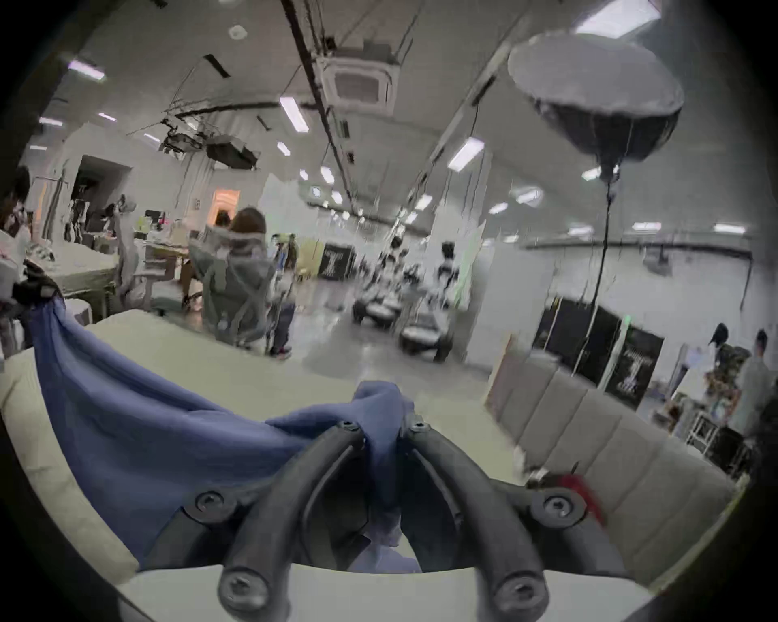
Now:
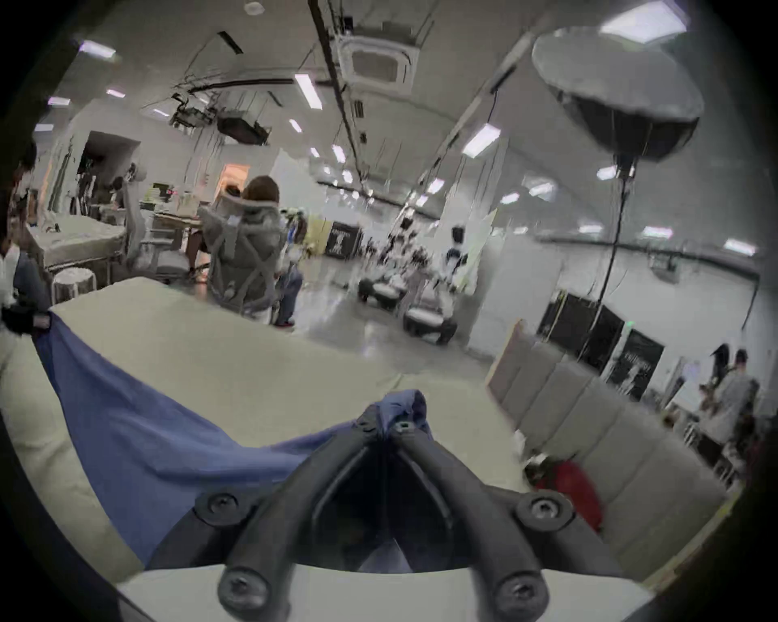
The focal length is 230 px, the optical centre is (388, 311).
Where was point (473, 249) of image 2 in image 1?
[464, 263]
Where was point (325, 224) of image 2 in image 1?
[317, 247]
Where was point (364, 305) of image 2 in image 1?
[359, 326]
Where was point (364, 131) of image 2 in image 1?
[350, 151]
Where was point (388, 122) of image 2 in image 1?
[373, 141]
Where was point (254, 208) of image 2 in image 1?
[241, 241]
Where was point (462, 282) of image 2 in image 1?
[456, 296]
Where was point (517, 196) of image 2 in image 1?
[505, 205]
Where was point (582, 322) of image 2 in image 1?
[578, 326]
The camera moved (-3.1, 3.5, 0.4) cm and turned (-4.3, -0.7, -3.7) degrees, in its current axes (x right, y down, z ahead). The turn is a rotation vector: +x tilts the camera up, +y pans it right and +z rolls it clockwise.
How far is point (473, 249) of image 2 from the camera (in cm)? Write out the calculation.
In image 1: (464, 263)
Lens distortion: small
With the camera's turn undone = (464, 263) rotated by (4.3, 0.7, 3.7) degrees = (472, 250)
Disparity in x = 472 - 473 = -1 px, too small to triangulate
Estimated depth ~ 343.2 cm
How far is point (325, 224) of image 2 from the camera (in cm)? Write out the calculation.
In image 1: (317, 247)
Lens distortion: small
With the camera's turn undone = (317, 247) rotated by (4.3, 0.7, 3.7) degrees = (323, 224)
Disparity in x = 323 - 325 = -2 px, too small to triangulate
Estimated depth ~ 636.2 cm
